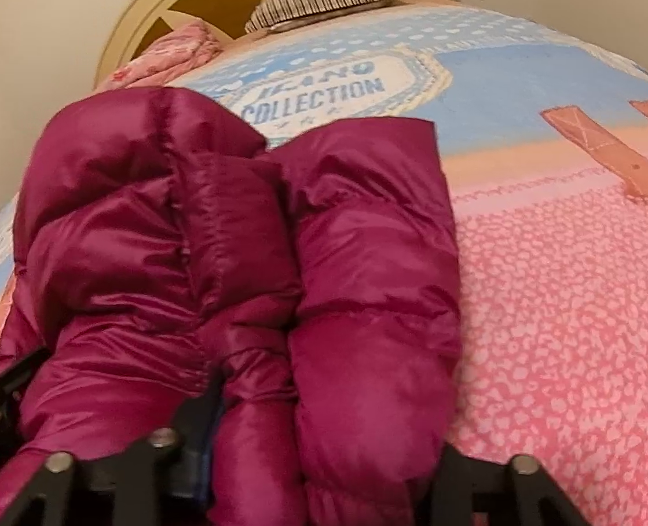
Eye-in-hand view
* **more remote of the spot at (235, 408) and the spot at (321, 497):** spot at (235, 408)
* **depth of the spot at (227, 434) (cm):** 8
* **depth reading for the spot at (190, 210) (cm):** 12
